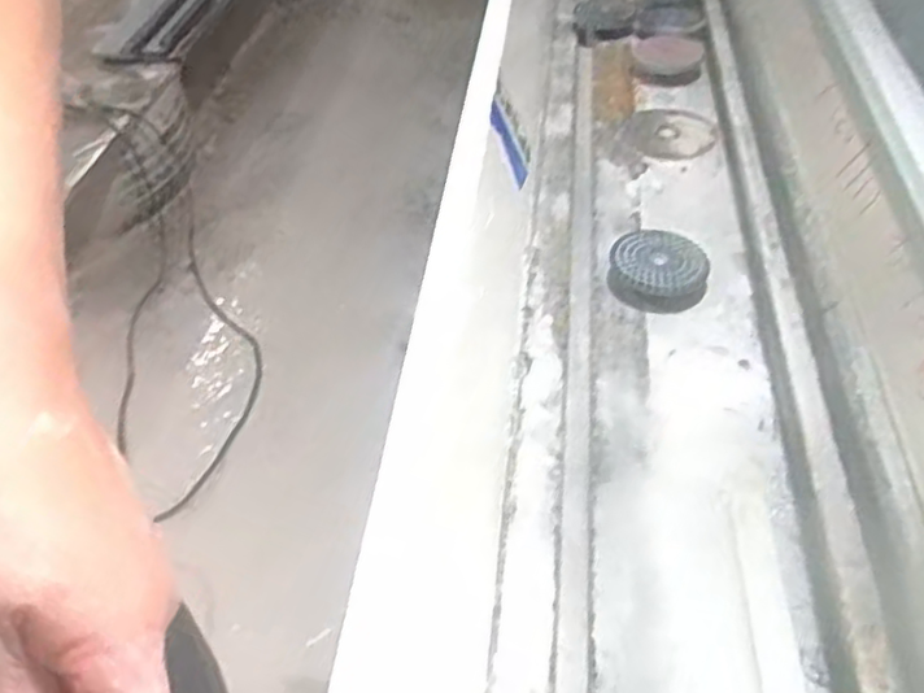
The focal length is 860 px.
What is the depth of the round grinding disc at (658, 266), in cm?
69.3
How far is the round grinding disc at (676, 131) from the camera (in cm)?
87.5
